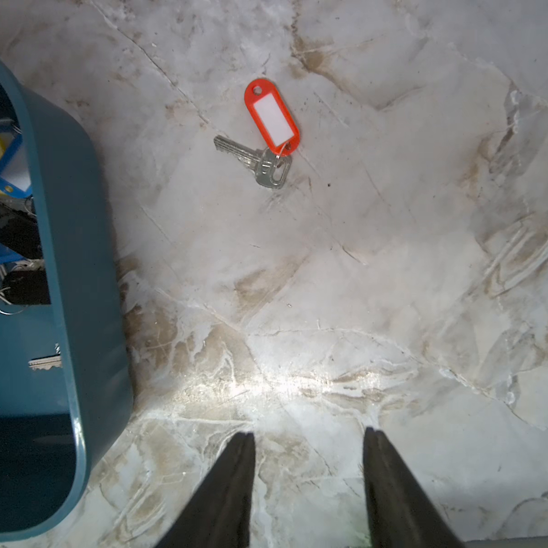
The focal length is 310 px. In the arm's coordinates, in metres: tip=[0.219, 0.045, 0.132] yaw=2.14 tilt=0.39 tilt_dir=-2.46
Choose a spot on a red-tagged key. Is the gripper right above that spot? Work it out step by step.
Red-tagged key: pixel (263, 99)
Spot straight below the gripper: (320, 335)
Offset right in the picture ≈ -0.038 m
Offset up in the picture ≈ 0.147 m
Picture right, in the arm's axes = (cos(yaw), sin(yaw)) = (cos(2.14), sin(2.14)) = (-0.539, 0.842)
Picture up, in the arm's axes = (-sin(yaw), cos(yaw)) = (-0.842, -0.539)
Move = offset right · picture right + offset up · picture up = -0.038 · (-0.539, 0.842) + 0.147 · (-0.842, -0.539) = (-0.103, -0.111) m
Goal = tip + move = (0.219, 0.045) + (-0.103, -0.111) = (0.116, -0.066) m
Length of the move = √((-0.103)² + (-0.111)²) = 0.151 m
Lined up (within 0.02 m)? 0.151 ≥ 0.02, so no
